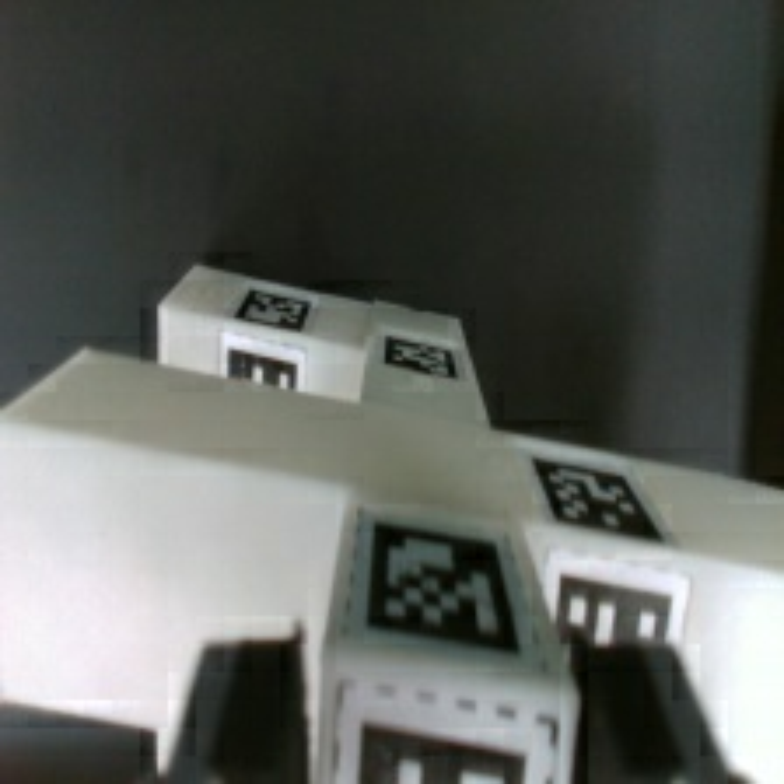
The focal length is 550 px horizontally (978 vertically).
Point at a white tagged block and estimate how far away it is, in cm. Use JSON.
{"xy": [439, 649], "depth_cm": 7.1}
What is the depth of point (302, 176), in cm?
18.6
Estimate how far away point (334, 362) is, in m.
0.167
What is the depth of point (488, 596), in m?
0.080
